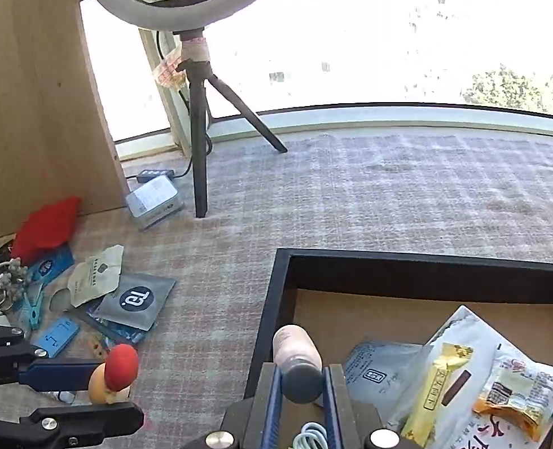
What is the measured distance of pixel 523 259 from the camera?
1.007 ft

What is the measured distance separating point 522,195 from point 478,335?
0.265 metres

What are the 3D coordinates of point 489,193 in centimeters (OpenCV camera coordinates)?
(26.9, -4.9, 38.5)

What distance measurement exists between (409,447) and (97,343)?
0.330 metres

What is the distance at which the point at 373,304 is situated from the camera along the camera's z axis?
29.9 cm

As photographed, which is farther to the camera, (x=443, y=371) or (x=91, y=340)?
(x=91, y=340)

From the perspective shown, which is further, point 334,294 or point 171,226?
point 171,226

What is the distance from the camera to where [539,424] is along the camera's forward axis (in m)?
0.150

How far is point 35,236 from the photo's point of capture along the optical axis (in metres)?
0.421

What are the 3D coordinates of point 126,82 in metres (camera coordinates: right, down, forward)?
(-0.253, -0.249, 0.518)

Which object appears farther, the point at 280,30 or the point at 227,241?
the point at 280,30

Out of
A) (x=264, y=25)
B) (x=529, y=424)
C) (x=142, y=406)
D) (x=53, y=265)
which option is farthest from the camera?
(x=264, y=25)

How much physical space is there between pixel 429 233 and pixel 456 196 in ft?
0.268

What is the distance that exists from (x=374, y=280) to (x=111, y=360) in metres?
0.227

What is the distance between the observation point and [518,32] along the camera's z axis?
0.405m

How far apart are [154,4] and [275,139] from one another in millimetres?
254

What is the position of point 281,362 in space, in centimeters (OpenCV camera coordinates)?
(0.2, 5.3, 12.5)

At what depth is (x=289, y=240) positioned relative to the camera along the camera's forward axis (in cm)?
37.7

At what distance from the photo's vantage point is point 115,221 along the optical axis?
460 millimetres

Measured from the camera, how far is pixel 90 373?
0.154 meters

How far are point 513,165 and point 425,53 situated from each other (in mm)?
220

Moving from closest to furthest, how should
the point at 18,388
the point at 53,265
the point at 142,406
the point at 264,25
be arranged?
the point at 142,406 → the point at 18,388 → the point at 53,265 → the point at 264,25

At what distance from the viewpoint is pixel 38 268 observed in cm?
42.2
